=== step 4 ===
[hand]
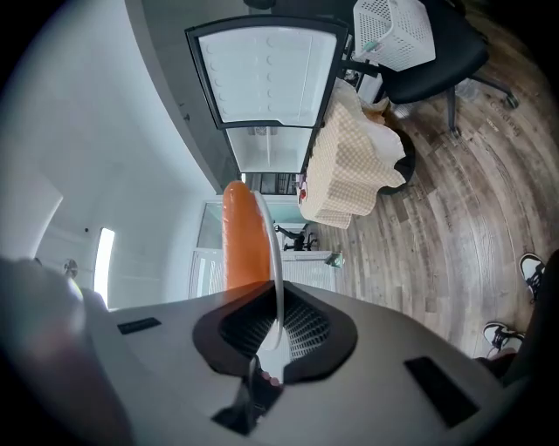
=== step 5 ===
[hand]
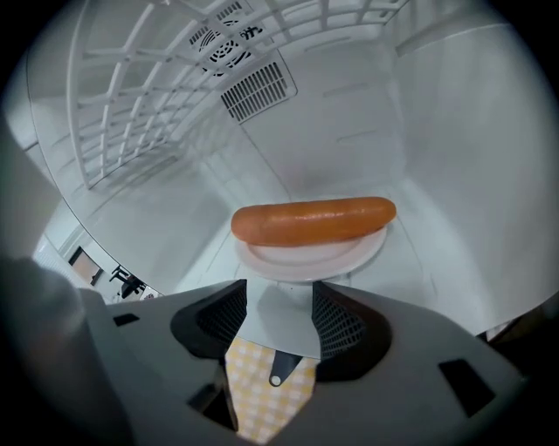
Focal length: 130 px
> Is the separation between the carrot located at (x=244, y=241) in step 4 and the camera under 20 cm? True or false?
true
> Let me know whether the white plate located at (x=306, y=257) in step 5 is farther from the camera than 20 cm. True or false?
false
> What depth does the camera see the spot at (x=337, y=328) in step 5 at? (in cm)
6 cm
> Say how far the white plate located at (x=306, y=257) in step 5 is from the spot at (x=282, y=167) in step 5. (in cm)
13 cm
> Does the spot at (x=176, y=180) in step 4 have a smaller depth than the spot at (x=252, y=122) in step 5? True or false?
false
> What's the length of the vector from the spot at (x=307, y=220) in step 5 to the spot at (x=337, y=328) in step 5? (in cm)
8 cm
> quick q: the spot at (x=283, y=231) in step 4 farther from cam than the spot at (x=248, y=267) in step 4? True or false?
true
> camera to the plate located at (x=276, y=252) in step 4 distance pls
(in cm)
10 cm
